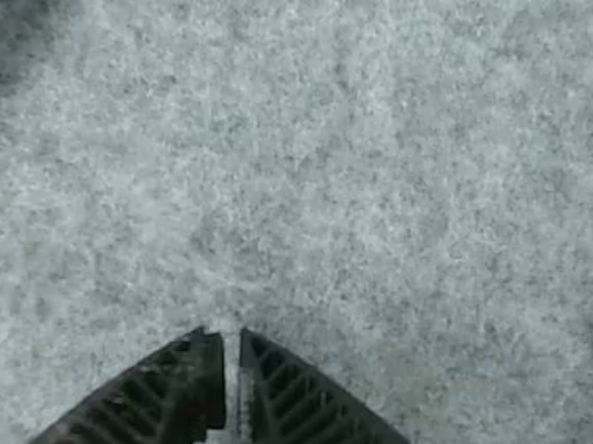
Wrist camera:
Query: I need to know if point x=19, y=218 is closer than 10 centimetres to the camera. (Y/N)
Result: N.
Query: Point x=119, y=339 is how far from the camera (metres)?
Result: 0.132 metres.
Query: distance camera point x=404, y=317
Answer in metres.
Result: 0.140 metres.
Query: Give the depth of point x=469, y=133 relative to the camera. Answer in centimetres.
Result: 14.5 centimetres.
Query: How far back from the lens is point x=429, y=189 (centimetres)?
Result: 14.3 centimetres.
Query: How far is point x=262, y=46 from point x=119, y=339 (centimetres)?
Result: 6.3 centimetres.
